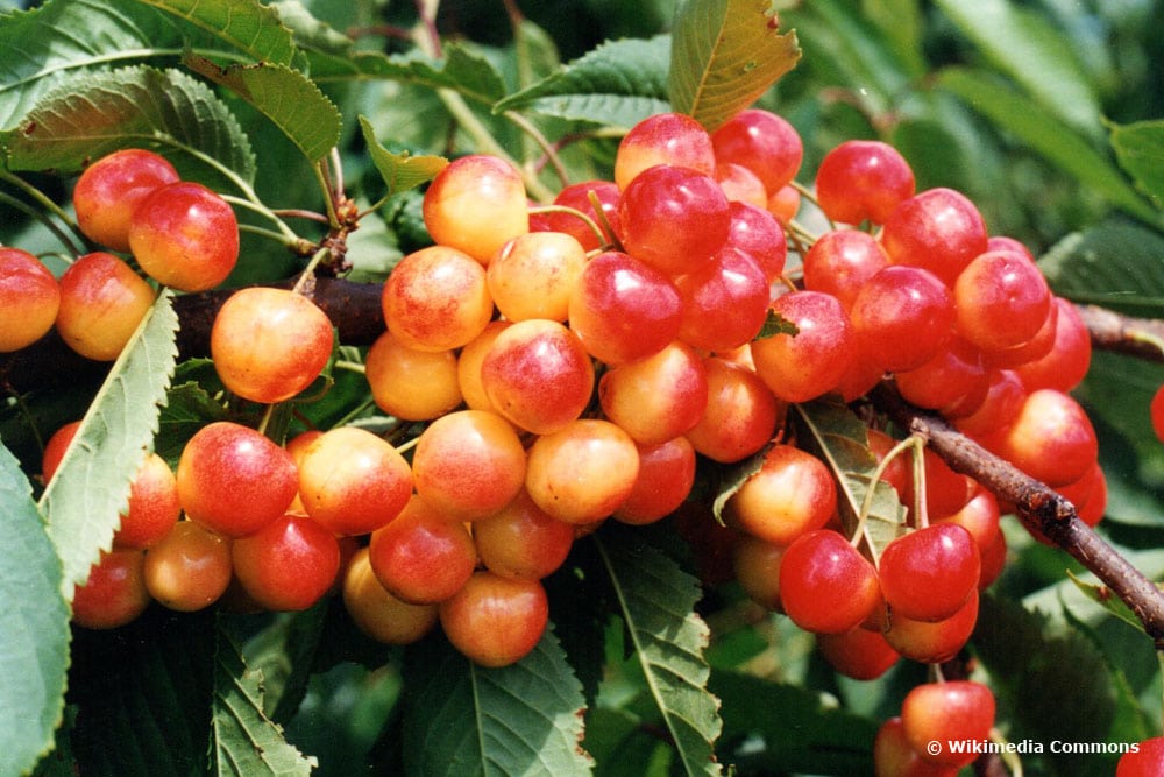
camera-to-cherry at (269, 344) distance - 0.274 meters
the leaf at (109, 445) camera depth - 0.269 meters
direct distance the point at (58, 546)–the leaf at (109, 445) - 0.021 meters
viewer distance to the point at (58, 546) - 0.256 meters
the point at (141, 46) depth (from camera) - 0.333 meters
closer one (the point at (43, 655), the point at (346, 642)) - the point at (43, 655)
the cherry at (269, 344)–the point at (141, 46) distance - 0.094 meters
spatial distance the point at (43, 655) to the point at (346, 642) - 0.089 meters
